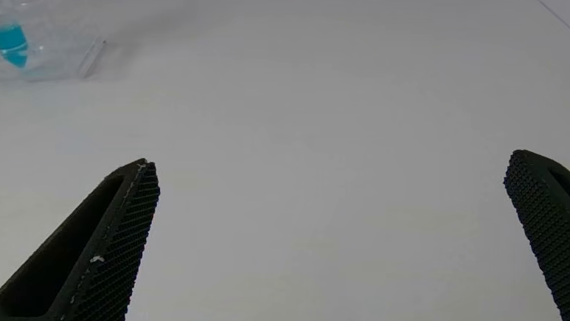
In this image, which is closer: the blue-tipped tube at 0,11 or pixel 536,210? Answer: Pixel 536,210
please estimate depth for pixel 82,99
Use inches. Answer: About 18.1 inches
depth check: pixel 567,256 vs pixel 324,308, which is farther Answer: Pixel 324,308
What's the range from the camera to pixel 5,316, in inches? Answer: About 3.0 inches
What's the depth of pixel 369,226 in this frame, in inches? Answer: About 12.1 inches
What's the straight distance from pixel 324,308 over to the blue-tipped tube at 0,11, in inches? Answer: About 15.9 inches
please estimate depth for pixel 269,155
Use inches. Answer: About 14.7 inches
